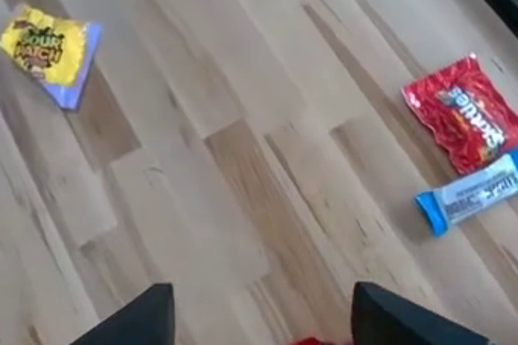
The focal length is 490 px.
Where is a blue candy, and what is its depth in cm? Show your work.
Pixel: (474, 190)
Edges: (468, 175), (485, 209)
Apparent span = sqrt((485 - 468)^2 + (209 - 175)^2) = 38 px
Actual span ≈ 2.9 cm
Distance = focal length * actual span / apparent span = 490 * 2.9 / 38 = 37.4 cm
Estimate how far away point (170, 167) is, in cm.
38.8
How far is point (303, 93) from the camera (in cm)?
40.2
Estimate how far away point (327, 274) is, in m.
0.363
